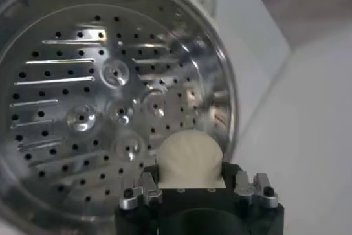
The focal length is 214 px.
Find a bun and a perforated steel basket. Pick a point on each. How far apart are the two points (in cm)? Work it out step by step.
Bun: pixel (188, 160), depth ≈ 22.7 cm
Perforated steel basket: pixel (96, 106), depth ≈ 27.8 cm
Offset across the image ≈ 13.2 cm
Depth offset = 27.8 - 22.7 = 5.1 cm
Distance = sqrt(offset across the image^2 + depth offset^2) = sqrt(13.2^2 + 5.1^2) = 14.2 cm
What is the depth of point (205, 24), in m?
0.28
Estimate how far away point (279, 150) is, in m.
0.49
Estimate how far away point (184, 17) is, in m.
0.28
